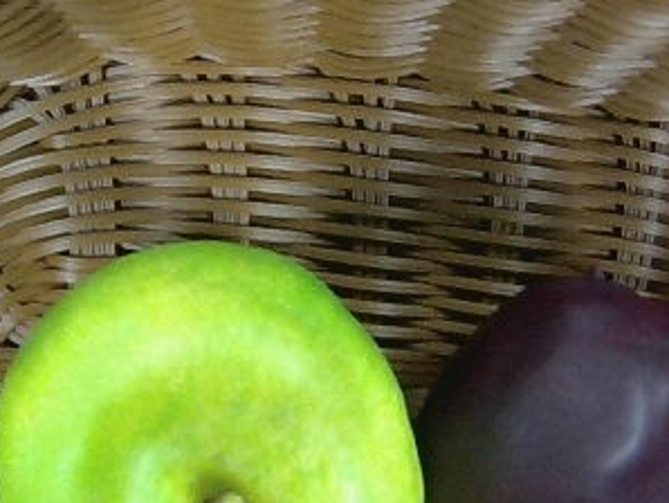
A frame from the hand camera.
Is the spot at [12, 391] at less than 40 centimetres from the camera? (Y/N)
Y.

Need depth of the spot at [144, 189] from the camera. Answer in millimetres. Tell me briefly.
From the lens, the spot at [144, 189] is about 232 millimetres away.

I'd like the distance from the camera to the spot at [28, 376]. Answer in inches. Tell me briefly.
The camera sees the spot at [28, 376] at a depth of 7.1 inches.

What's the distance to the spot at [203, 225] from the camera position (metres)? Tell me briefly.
The camera sees the spot at [203, 225] at a depth of 0.237 metres.

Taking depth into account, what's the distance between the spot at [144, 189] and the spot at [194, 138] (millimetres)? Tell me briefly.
The distance from the spot at [144, 189] to the spot at [194, 138] is 16 millimetres.

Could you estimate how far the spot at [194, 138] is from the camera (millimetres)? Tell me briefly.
The distance from the camera to the spot at [194, 138] is 231 millimetres.

